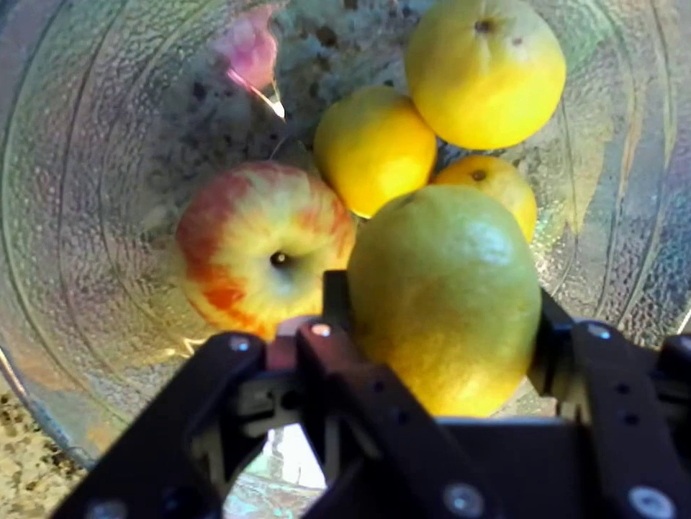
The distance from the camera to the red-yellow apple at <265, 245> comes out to 21.8 cm.
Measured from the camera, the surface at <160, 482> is 7.9 cm away.
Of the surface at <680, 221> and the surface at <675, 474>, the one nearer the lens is the surface at <675, 474>.
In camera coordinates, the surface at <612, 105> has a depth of 26.4 cm.
